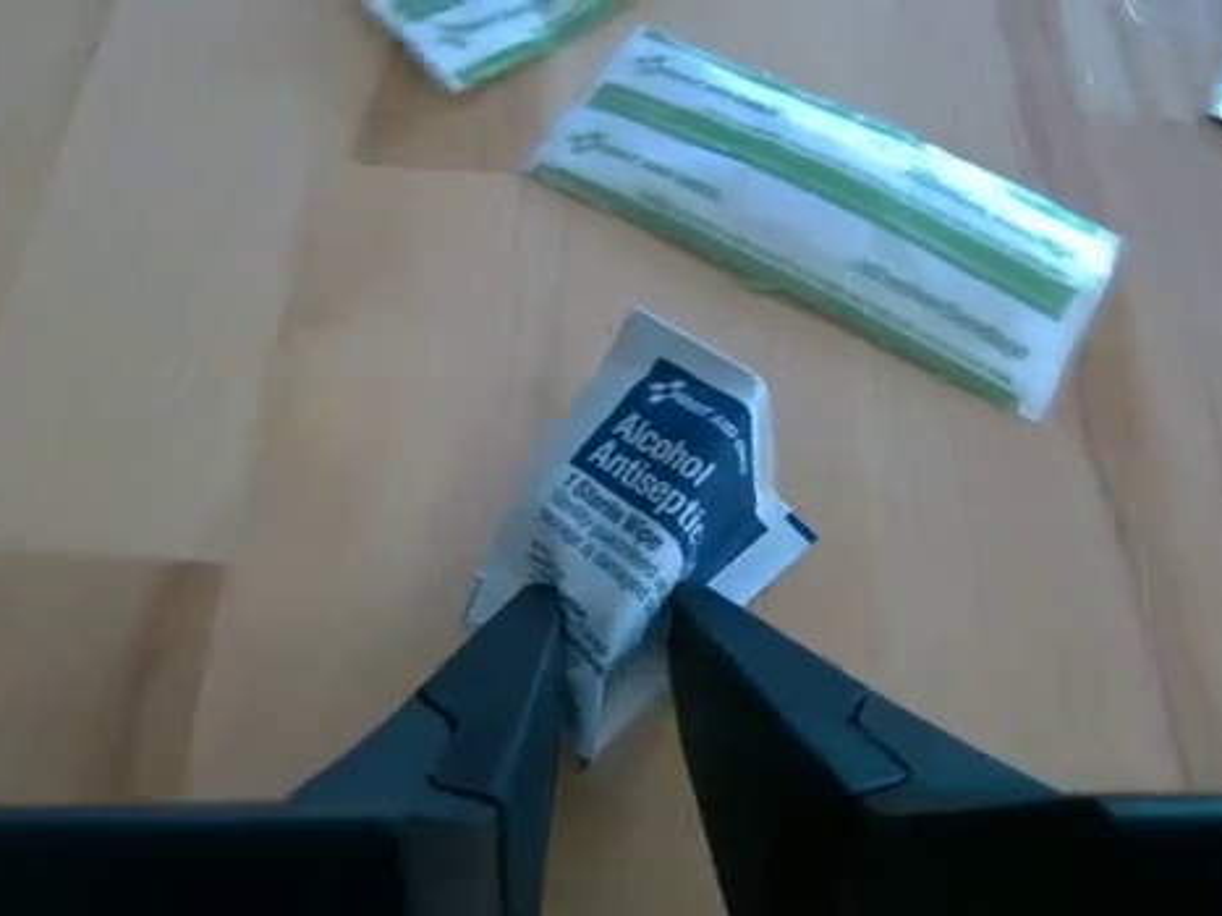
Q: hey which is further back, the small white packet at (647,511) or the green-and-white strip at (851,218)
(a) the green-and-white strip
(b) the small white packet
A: (a) the green-and-white strip
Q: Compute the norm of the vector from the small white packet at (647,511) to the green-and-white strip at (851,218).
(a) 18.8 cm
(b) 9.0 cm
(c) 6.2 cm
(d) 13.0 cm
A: (c) 6.2 cm
